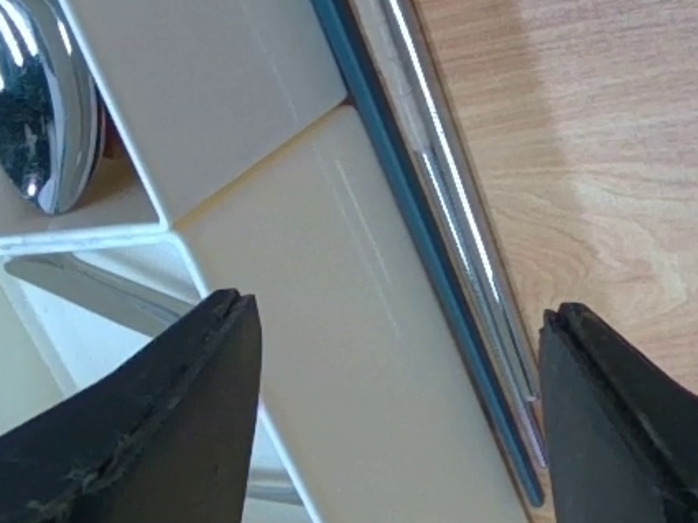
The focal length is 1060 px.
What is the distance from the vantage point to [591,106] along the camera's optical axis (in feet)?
0.785

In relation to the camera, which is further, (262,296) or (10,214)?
(10,214)

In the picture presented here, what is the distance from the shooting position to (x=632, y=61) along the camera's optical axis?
22.7 cm

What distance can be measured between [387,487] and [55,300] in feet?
0.647

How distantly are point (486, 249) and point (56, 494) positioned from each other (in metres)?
0.205

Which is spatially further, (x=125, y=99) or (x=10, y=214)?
(x=10, y=214)

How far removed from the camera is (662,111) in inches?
9.02

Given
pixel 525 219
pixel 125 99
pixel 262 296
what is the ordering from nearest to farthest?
pixel 125 99 < pixel 262 296 < pixel 525 219

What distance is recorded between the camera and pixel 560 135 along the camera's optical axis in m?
0.249

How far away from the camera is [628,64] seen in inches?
8.98

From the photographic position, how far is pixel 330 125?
0.883 ft

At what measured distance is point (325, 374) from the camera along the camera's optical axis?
26.3 cm

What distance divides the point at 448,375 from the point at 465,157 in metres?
0.067

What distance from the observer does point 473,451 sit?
310 mm

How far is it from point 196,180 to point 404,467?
0.329 feet

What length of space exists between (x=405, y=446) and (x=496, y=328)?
4.0 cm

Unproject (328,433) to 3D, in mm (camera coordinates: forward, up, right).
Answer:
(263, -42, -5)

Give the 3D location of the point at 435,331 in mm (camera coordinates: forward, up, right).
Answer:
(299, -19, 25)

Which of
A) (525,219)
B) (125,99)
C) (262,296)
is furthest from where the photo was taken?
(525,219)

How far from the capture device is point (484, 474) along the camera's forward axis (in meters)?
0.313

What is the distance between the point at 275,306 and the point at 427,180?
0.058m

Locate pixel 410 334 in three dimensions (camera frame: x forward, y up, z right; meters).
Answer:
(0.290, -0.019, 0.017)
